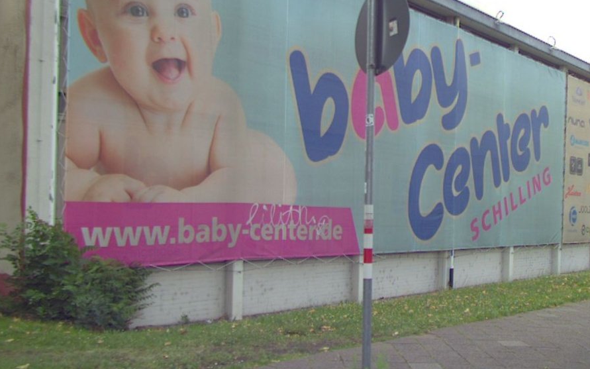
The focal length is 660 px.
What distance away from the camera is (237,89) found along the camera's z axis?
12.5 m

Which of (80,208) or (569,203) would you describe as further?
(569,203)

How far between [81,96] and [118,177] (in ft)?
4.43

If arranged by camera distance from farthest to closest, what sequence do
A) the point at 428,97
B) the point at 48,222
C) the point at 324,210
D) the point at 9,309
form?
1. the point at 428,97
2. the point at 324,210
3. the point at 48,222
4. the point at 9,309

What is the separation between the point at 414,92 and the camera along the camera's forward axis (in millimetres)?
16543

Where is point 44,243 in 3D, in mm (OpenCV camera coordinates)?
(-3307, 757, 8849)

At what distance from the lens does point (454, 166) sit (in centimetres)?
1779

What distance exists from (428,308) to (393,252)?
21.7 feet

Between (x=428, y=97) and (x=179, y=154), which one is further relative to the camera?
(x=428, y=97)

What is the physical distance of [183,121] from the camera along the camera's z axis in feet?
38.4

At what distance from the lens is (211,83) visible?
12142 mm

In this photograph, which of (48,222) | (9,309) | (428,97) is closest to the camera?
(9,309)

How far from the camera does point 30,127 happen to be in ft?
31.4

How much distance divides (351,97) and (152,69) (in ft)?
16.8

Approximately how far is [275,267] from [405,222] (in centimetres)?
419

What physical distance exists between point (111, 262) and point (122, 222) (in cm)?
71

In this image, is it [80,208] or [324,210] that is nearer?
[80,208]

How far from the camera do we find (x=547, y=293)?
11805 millimetres

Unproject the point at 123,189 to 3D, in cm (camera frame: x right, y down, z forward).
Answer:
(-279, 9, 1085)

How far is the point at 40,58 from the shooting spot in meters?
9.64

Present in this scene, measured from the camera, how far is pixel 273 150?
13203 millimetres

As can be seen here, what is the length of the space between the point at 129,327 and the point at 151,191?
2.23 meters

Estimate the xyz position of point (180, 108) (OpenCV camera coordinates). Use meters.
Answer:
(-2.00, -1.27, 11.66)
